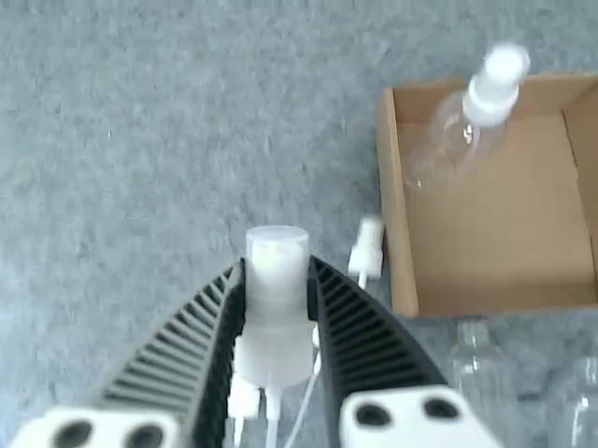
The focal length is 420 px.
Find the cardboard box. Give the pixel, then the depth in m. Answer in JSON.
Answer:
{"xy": [397, 215], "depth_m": 0.307}

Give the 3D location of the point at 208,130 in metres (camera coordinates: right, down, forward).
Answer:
(-0.085, -0.093, 0.401)

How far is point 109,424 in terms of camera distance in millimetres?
74

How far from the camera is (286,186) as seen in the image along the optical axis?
380mm

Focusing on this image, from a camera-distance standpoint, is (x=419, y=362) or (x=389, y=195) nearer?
(x=419, y=362)

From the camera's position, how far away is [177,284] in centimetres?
36.0

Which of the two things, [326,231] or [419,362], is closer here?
[419,362]

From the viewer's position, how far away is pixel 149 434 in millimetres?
74

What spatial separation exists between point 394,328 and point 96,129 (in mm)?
392

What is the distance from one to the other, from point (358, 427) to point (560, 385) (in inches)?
12.98

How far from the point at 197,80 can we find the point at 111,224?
0.534 ft

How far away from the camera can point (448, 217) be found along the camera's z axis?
1.189 feet

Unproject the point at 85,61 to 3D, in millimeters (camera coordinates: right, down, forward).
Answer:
(-217, -170, 431)

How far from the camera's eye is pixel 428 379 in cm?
8.7

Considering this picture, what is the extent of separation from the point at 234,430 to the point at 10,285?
0.232 m

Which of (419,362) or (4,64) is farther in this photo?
(4,64)

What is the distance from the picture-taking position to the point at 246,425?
32.4 centimetres

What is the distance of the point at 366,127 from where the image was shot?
392 mm
